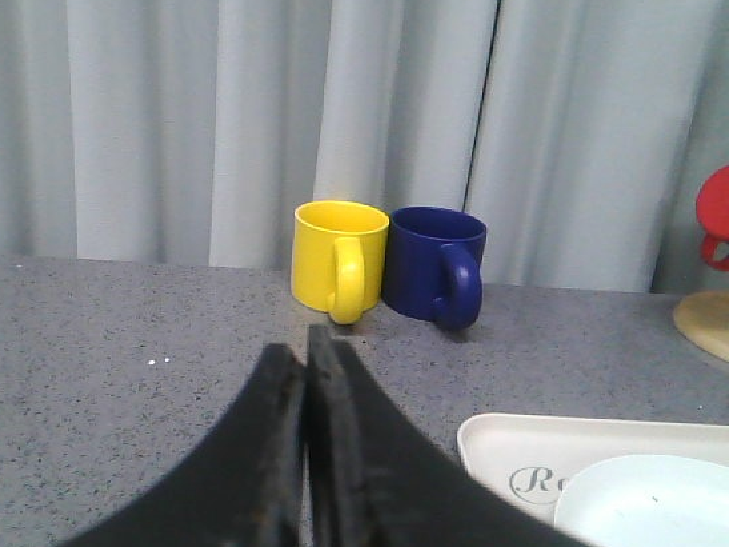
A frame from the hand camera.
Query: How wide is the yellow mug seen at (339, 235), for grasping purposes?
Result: 8.5 cm
